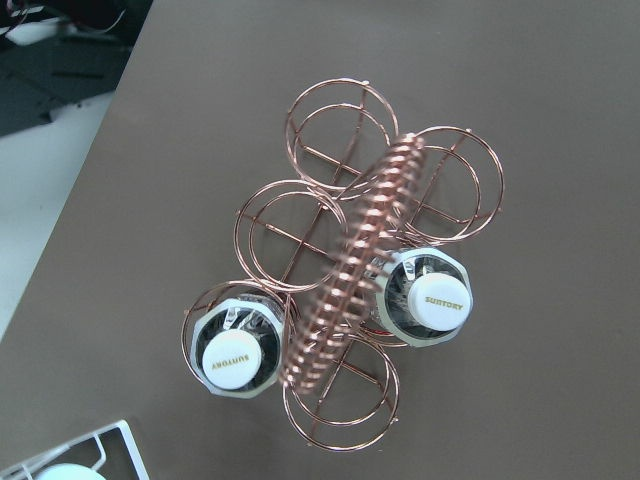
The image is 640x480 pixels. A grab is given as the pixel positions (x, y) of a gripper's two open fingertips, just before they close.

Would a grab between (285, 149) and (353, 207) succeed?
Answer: No

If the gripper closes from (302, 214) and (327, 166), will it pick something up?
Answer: Yes

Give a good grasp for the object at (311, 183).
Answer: [[301, 218], [331, 162]]

